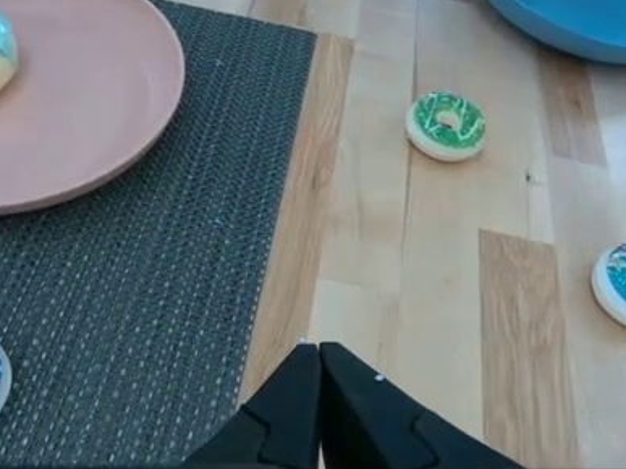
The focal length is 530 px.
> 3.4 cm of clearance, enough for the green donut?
No.
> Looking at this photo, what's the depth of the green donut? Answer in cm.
Around 31.7 cm.
